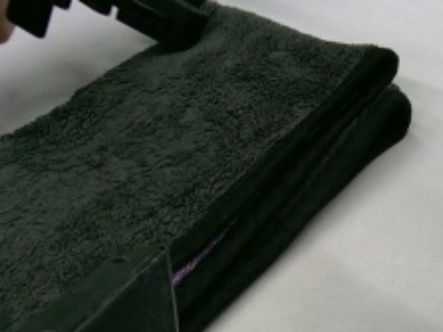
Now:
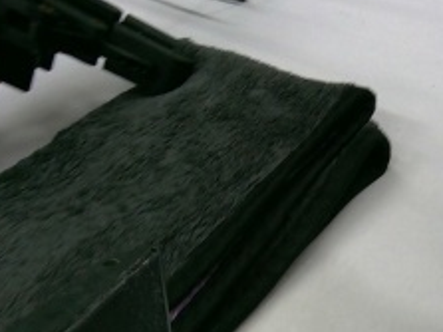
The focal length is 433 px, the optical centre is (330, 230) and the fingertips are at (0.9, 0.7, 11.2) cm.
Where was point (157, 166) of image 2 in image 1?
[177, 123]
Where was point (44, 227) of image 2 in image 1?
[64, 179]
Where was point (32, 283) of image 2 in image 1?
[53, 232]
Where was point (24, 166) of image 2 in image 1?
[44, 122]
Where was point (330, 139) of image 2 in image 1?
[351, 100]
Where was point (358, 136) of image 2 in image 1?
[379, 97]
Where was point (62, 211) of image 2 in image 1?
[82, 165]
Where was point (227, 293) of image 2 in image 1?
[245, 247]
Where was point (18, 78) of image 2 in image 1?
[33, 23]
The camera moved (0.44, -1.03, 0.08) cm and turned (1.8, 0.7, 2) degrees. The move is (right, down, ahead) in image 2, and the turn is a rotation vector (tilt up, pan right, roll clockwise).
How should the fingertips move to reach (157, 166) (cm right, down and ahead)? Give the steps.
Same point in image 1: (177, 123)
Lens distortion: small
Without the rotation = (177, 123) rotated by (-1.8, -0.7, -2) degrees = (169, 142)
Parallax in y = 142 − 166 = -24 px
Pixels from centre = 142 − 230 = -88 px
Depth = (focal length × move down − pixels from centre × move ahead) / parallax = (433 × (-1.03) − (-88) × 0.08) / (-24) = (-445.99 − (-7.04)) / (-24) = -438.95 / (-24) = 18.3 cm
Right of the camera = (x − centre x) × depth / focal length = (157 − 330) × 18.3 / 433 = -7.3 cm
Down from the camera = (y − centre y) × depth / focal length = (166 − 230) × 18.3 / 433 = -2.7 cm
Offset = (right, down, depth) − fingertips = (-7.3, -2.7, 18.3) − (0.9, 0.7, 11.2) = (-8.2, -3.4, 7.1) cm
Would the fingertips close on that exact spot? no
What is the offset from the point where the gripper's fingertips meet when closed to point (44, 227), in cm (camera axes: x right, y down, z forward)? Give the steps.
Same point in image 1: (64, 179)
Lens distortion: small
Without the rotation = (64, 179) rotated by (-1.8, -0.7, -2) degrees = (56, 202)
Parallax in y = 202 − 227 = -25 px
Pixels from centre = 202 − 230 = -28 px
Depth = (focal length × move down − pixels from centre × move ahead) / parallax = (433 × (-1.03) − (-28) × 0.08) / (-25) = (-445.99 − (-2.24)) / (-25) = -443.75 / (-25) = 17.8 cm
Right of the camera = (x − centre x) × depth / focal length = (44 − 330) × 17.8 / 433 = -11.8 cm
Down from the camera = (y − centre y) × depth / focal length = (227 − 230) × 17.8 / 433 = -0.1 cm
Offset = (right, down, depth) − fingertips = (-11.8, -0.1, 17.8) − (0.9, 0.7, 11.2) = (-12.7, -0.8, 6.6) cm
Would the fingertips close on that exact spot? no
